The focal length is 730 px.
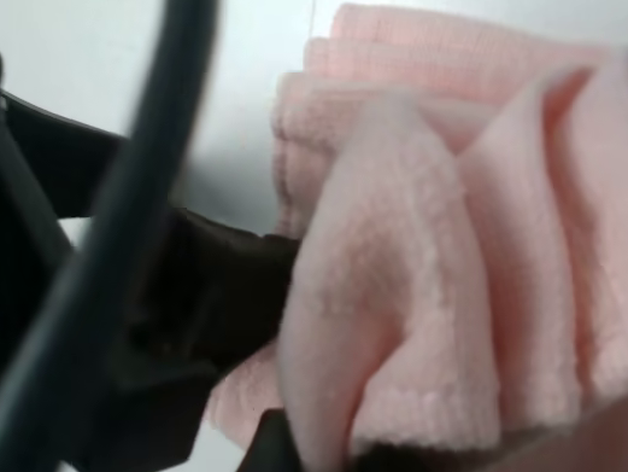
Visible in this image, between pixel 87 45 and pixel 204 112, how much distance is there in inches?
2.80

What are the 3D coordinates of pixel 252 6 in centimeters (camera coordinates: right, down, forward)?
(-1.7, -6.5, 21.1)

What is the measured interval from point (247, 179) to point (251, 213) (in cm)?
1.0

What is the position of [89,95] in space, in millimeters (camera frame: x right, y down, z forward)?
(-82, -51, 270)

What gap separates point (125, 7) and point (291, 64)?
0.082 meters

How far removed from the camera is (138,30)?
0.814 feet

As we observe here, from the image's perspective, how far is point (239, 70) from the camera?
0.216 metres

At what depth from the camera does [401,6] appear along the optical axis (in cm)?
17.6

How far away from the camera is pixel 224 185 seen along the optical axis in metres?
0.223

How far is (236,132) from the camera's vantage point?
0.218m

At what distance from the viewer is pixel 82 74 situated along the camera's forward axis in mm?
272

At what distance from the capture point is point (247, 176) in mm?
216

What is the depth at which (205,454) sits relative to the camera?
0.234 m

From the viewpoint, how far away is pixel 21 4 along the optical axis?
301 mm

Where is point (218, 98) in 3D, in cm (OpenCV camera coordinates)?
(-2.9, -4.1, 22.3)
